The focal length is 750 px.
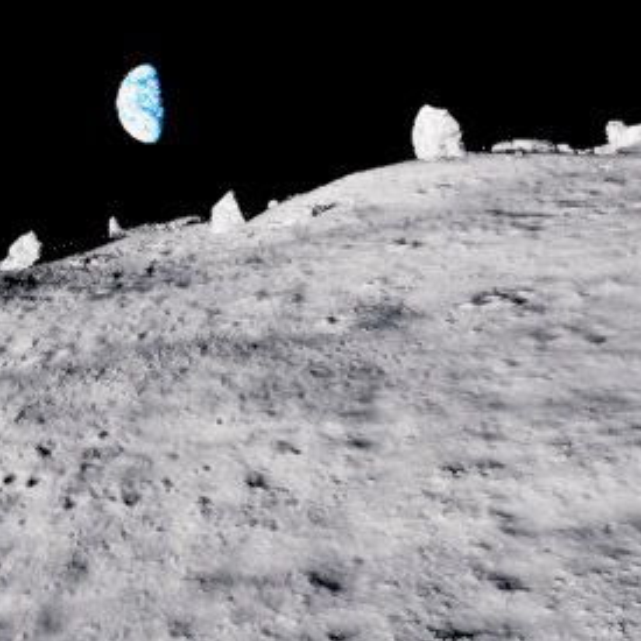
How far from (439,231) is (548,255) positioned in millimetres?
8770

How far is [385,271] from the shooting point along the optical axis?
88.5 ft

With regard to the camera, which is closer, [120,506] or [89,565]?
[89,565]

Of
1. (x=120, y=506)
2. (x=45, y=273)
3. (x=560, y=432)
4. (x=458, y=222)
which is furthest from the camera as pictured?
(x=45, y=273)

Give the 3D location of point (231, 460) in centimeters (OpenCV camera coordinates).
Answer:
(-170, 274, 1422)

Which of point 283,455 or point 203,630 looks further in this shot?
point 283,455

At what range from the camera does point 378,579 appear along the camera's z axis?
8844 mm

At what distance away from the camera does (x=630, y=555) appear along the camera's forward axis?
787 centimetres

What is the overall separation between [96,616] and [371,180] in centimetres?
3825

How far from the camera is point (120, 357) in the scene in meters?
25.3

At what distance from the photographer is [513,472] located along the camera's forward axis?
10633 mm

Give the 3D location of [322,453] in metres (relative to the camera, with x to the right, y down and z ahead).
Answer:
(0.05, 2.44, 13.30)

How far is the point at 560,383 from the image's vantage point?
1330cm

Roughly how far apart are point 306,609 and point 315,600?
204 mm

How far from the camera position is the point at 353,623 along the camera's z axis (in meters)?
7.99

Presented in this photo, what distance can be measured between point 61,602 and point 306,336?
472 inches

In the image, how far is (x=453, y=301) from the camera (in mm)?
20747

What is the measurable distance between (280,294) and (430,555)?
19344 mm

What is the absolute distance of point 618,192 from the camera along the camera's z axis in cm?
3098

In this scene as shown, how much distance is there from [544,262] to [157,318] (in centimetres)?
1500

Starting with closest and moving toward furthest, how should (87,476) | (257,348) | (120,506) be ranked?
(120,506)
(87,476)
(257,348)

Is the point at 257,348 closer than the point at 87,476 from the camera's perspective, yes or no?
No

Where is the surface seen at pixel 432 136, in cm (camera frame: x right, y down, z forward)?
(655, -1012, 4609)
